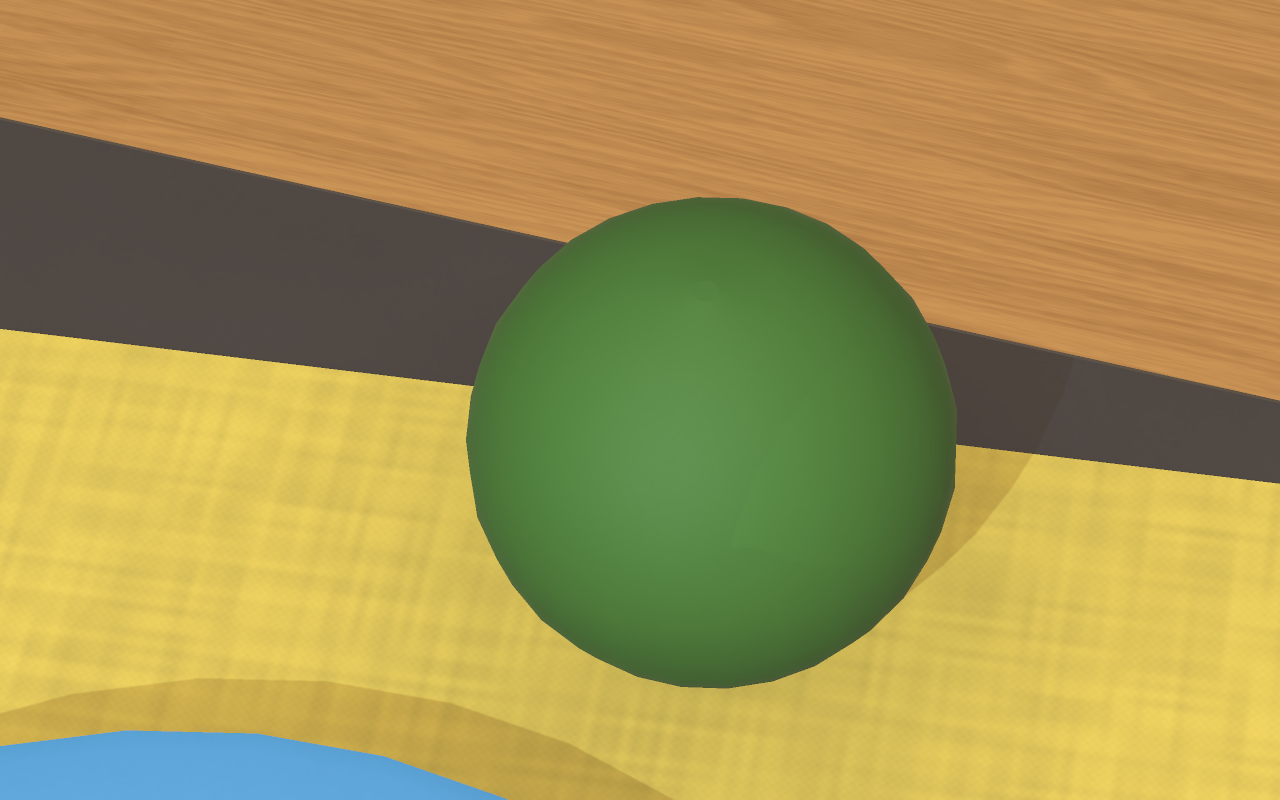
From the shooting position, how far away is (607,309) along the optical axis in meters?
0.559

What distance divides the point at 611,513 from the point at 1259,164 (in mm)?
1311

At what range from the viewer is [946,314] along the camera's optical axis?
1792 mm

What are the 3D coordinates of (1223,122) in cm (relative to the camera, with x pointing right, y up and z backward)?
(25.1, 11.9, -184.7)

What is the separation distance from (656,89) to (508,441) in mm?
1314

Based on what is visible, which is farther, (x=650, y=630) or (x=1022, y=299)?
(x=1022, y=299)

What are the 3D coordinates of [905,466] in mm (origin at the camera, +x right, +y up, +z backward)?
(35, -9, -562)

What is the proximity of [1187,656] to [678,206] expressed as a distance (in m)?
0.098

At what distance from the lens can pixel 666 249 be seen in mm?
563

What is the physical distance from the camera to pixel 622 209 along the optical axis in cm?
183.2

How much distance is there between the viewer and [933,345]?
0.576 m

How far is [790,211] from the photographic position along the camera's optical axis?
58.0 centimetres

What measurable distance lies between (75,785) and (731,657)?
90 millimetres

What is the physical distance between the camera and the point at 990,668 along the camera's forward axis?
0.600 metres

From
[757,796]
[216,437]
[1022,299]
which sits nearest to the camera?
[757,796]

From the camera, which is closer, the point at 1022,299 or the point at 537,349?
the point at 537,349

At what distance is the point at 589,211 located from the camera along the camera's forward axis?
6.011 ft

